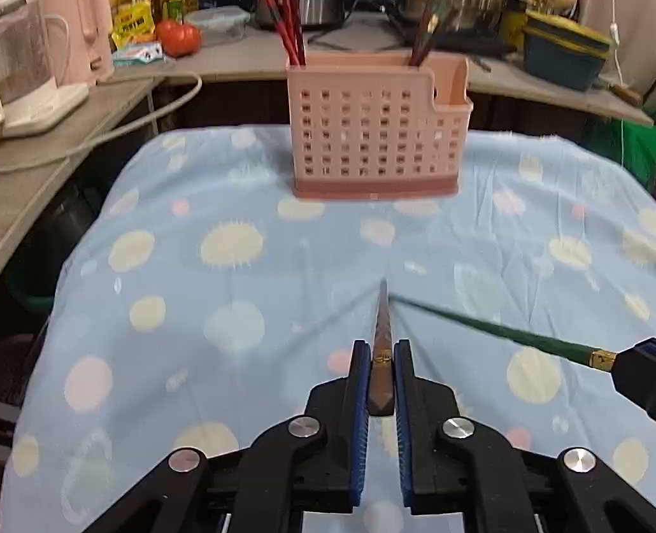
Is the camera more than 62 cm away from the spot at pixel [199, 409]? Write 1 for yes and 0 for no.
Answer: 0
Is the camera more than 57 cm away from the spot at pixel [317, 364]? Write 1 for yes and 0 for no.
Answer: 0
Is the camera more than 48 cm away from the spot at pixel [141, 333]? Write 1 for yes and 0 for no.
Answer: 0
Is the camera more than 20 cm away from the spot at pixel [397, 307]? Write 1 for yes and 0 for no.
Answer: 1
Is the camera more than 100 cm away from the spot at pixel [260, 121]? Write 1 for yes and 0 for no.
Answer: 0
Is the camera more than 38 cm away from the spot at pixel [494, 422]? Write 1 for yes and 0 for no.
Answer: 0
